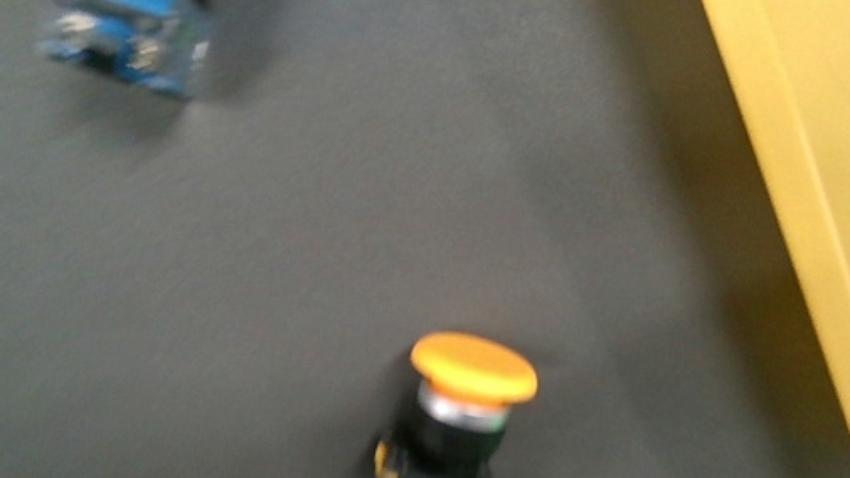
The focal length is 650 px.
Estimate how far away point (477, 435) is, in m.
0.196
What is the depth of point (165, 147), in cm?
19.4
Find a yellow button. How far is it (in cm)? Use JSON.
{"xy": [472, 369], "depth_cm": 19.2}
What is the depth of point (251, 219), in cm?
20.2
